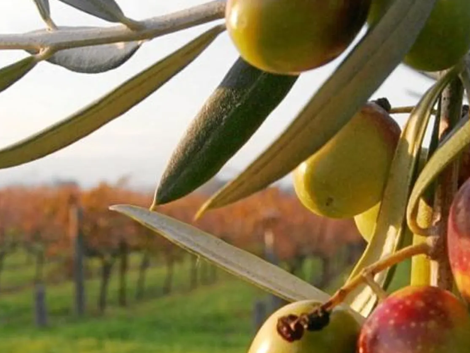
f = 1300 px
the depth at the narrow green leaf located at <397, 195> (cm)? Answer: 19.4 centimetres.
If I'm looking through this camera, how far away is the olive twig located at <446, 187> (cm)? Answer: 18.6 centimetres.
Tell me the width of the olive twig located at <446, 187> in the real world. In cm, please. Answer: 0.3 centimetres.
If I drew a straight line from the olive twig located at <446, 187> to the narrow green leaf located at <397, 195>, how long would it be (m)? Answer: 0.010 metres.
